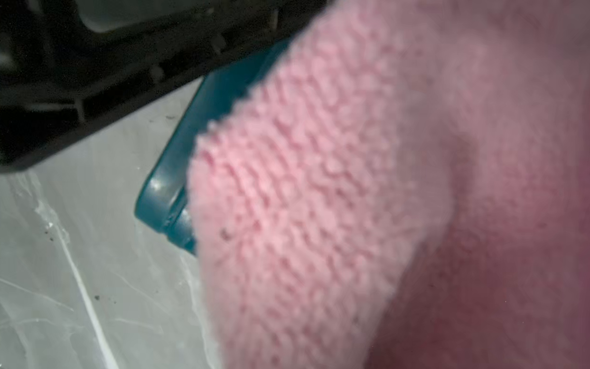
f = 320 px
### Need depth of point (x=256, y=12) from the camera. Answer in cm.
6.8 cm.

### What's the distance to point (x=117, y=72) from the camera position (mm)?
63 mm.

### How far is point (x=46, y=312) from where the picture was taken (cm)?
14.3 cm.

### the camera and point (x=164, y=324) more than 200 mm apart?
No.

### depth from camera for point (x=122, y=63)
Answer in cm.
6.4 cm.

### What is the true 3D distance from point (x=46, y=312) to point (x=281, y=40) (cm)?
15.6 cm.

